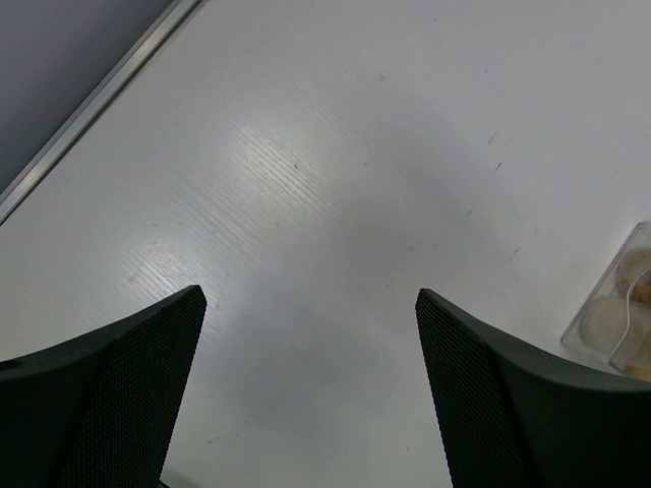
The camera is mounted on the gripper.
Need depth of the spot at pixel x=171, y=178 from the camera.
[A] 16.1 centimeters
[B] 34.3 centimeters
B
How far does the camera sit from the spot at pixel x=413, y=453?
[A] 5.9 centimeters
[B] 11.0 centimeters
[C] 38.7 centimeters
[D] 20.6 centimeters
C
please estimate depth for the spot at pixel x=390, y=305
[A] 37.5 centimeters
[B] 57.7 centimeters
A
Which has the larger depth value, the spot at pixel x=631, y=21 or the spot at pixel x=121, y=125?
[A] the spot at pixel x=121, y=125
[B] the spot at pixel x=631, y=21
B
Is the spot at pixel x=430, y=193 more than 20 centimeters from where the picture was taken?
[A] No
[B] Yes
B
